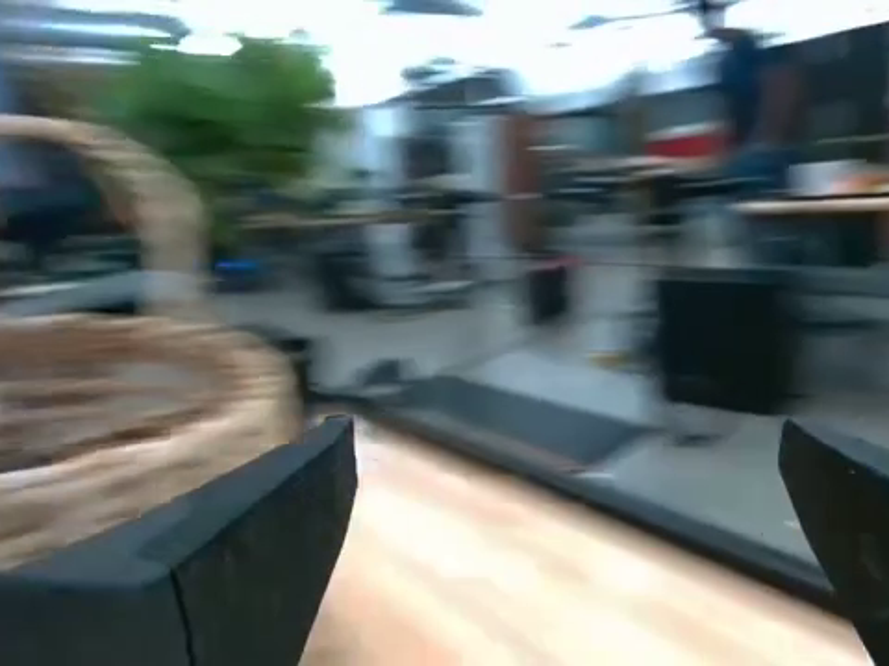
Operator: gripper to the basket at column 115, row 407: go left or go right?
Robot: Left.
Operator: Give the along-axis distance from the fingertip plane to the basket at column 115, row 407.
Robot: Around 22.7 centimetres.
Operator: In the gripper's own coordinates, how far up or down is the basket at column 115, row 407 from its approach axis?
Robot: Down: 11.2 centimetres.
